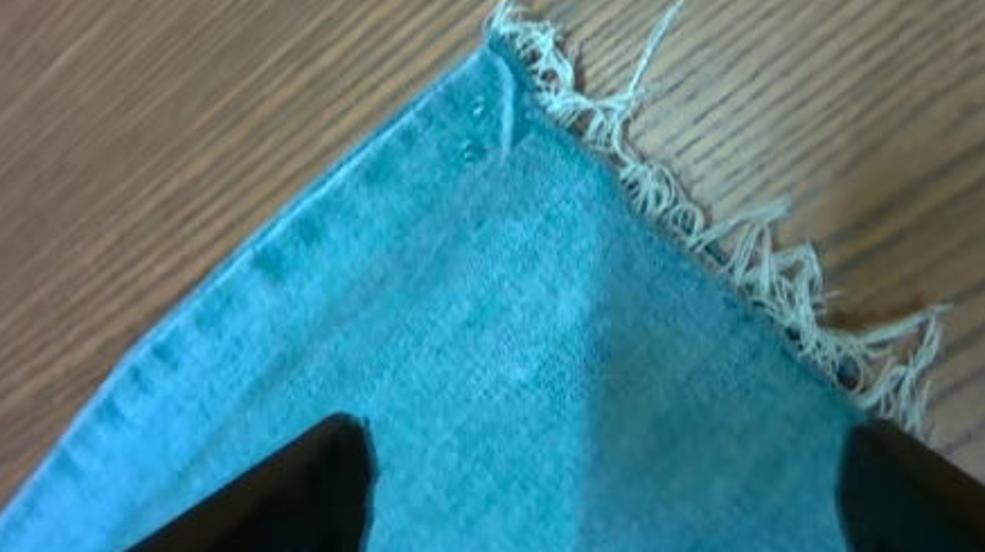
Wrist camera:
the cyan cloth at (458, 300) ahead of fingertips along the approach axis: 0.09 metres
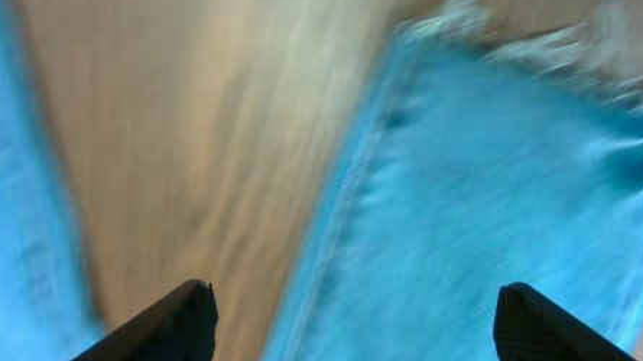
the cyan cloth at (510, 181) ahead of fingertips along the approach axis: 0.09 metres
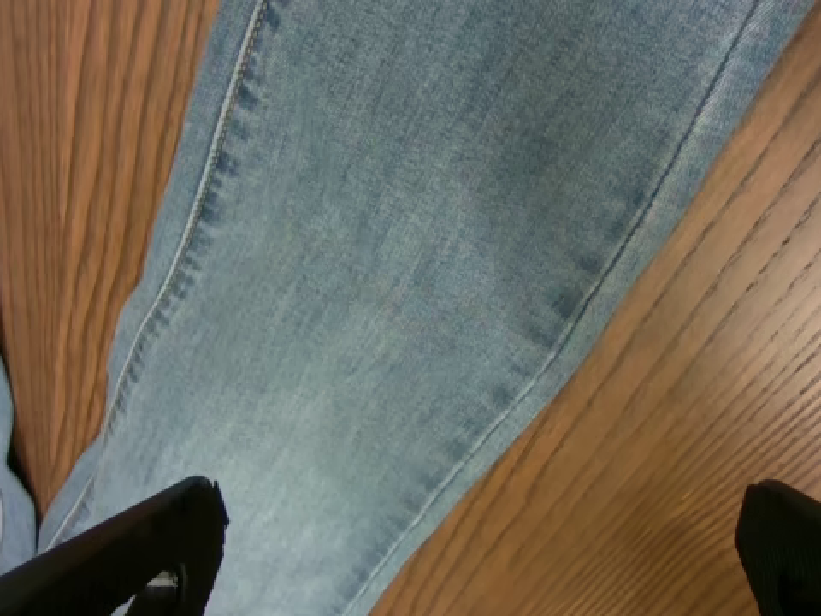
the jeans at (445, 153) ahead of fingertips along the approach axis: 0.11 metres
